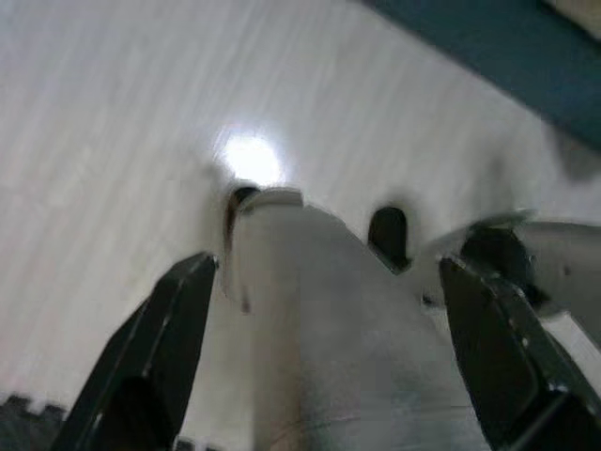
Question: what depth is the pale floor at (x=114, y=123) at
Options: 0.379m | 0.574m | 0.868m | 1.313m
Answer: 0.574m

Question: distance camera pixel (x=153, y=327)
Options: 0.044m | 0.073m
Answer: 0.073m

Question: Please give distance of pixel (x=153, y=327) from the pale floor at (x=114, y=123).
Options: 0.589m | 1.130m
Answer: 0.589m

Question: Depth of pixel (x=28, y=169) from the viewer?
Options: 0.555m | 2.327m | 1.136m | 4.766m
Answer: 0.555m

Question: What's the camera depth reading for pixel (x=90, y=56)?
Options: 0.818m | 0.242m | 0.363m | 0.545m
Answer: 0.545m

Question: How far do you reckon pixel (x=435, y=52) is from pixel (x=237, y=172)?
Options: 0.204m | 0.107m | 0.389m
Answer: 0.389m

